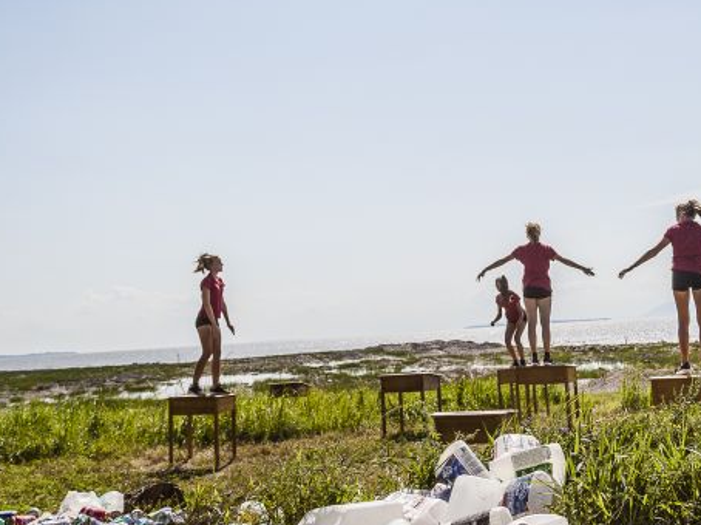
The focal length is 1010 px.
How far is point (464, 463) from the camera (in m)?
5.684
